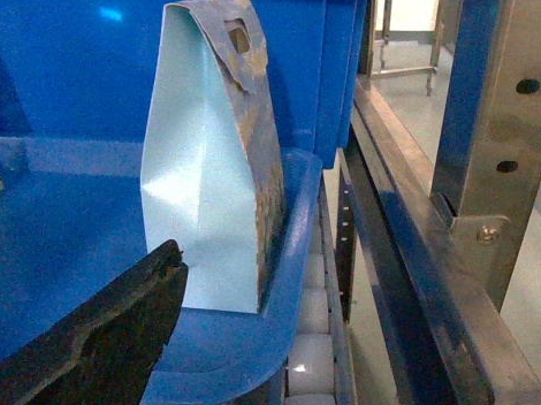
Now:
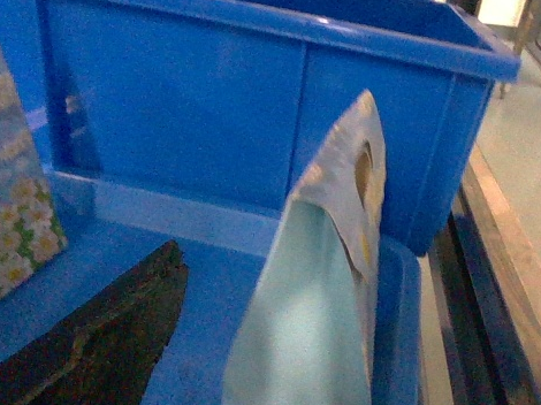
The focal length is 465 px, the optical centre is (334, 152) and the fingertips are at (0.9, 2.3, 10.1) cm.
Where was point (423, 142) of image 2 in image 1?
[310, 58]
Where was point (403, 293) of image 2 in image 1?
[307, 178]
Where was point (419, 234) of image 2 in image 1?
[322, 143]
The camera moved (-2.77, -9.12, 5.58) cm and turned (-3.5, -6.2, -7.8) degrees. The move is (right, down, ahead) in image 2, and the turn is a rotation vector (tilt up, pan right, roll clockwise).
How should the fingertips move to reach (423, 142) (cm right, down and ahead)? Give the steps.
Match in image 1: (310, 58)
Lens distortion: small
Corrected for the turn = (310, 58) rotated by (3.5, 6.2, 7.8) degrees = (375, 29)
Parallax in y = 29 - 142 = -113 px
Pixels from centre = 29 - 152 = -123 px
Depth = (focal length * move down - pixels from centre * move ahead) / parallax = (465 * (-9.12) - (-123) * 5.58) / (-113) = (-4240.8 - (-686.34)) / (-113) = -3554.46 / (-113) = 31.5 cm
Right of the camera = (x - centre x) * depth / focal length = (423 - 334) * 31.5 / 465 = 6.0 cm
Down from the camera = (y - centre y) * depth / focal length = (142 - 152) * 31.5 / 465 = -0.7 cm
From the fingertips = (right, down, depth) - fingertips = (6.0, -0.7, 31.5) - (0.9, 2.3, 10.1) = (5.1, -3.0, 21.4) cm
If I closed now, would that point be between the fingertips? no
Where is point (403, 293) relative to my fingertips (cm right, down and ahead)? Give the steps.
Match in image 1: (307, 178)
Lens distortion: small
Corrected for the turn = (307, 178) rotated by (3.5, 6.2, 7.8) degrees = (356, 149)
Parallax in y = 149 - 293 = -144 px
Pixels from centre = 149 - 152 = -3 px
Depth = (focal length * move down - pixels from centre * move ahead) / parallax = (465 * (-9.12) - (-3) * 5.58) / (-144) = (-4240.8 - (-16.74)) / (-144) = -4224.06 / (-144) = 29.3 cm
Right of the camera = (x - centre x) * depth / focal length = (403 - 334) * 29.3 / 465 = 4.3 cm
Down from the camera = (y - centre y) * depth / focal length = (293 - 152) * 29.3 / 465 = 8.9 cm
From the fingertips = (right, down, depth) - fingertips = (4.3, 8.9, 29.3) - (0.9, 2.3, 10.1) = (3.4, 6.6, 19.2) cm
If I closed now, would that point be between the fingertips? no
